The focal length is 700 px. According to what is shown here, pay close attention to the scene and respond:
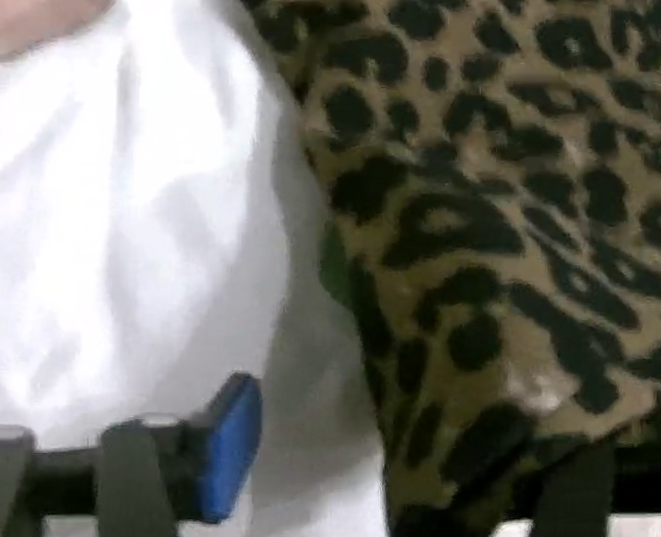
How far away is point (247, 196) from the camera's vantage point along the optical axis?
0.705ft

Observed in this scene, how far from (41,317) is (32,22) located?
111mm

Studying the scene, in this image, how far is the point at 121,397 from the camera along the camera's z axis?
0.183 meters

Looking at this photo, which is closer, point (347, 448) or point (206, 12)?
point (347, 448)

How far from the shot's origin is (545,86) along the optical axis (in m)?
0.230

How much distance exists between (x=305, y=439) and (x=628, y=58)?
0.614ft

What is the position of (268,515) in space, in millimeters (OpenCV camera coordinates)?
(-17, 66, 177)

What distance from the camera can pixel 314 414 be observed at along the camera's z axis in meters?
0.190

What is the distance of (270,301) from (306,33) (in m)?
0.089

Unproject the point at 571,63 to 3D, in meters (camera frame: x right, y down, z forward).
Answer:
(0.088, -0.074, 0.238)

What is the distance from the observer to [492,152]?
0.215 meters

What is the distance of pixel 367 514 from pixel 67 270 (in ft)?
0.358

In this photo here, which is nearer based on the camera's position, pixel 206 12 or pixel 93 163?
pixel 93 163

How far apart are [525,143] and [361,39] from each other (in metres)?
0.063

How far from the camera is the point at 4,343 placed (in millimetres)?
182

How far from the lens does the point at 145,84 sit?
0.223 metres

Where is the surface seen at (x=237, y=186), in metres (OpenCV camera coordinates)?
(-0.029, -0.025, 0.215)

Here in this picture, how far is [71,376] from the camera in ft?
0.598

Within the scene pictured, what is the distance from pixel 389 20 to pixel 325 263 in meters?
0.081

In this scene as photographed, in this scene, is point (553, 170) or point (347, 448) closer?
point (347, 448)

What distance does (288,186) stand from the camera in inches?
8.61
